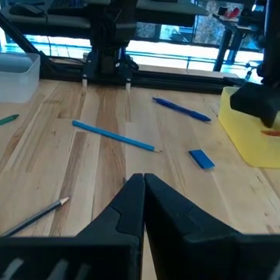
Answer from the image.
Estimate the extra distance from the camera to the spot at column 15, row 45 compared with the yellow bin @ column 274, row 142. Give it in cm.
21.6 cm
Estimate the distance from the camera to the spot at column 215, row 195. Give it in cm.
36.8 cm
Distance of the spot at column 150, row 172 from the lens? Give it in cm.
38.9 cm
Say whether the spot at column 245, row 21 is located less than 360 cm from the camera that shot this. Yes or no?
Yes
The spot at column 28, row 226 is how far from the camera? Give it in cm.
27.9 cm
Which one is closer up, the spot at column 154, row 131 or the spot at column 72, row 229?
The spot at column 72, row 229
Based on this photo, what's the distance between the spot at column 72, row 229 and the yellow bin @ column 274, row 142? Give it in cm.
32.1 cm
